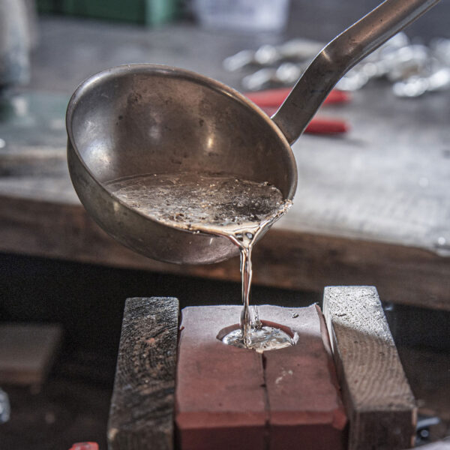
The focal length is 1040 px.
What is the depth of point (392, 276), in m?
0.588
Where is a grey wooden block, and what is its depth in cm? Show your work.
Pixel: (145, 376)
Edge pixels: (138, 448), (153, 297)
Size in pixels = sqrt((153 - 138)**2 + (448 - 297)**2) = 152 px
Physical size ~ 5.6 cm
Depth = focal length * physical size / size in pixels = 1040 * 5.6 / 152 = 38.3 cm
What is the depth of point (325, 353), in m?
0.403
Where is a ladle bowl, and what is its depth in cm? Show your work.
Pixel: (166, 145)
Edge pixels: (70, 138), (295, 165)
Size in pixels = sqrt((295 - 70)**2 + (165 - 138)**2) = 227 px
Physical size ~ 9.1 cm
Depth = focal length * physical size / size in pixels = 1040 * 9.1 / 227 = 41.7 cm
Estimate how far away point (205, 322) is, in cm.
42.0
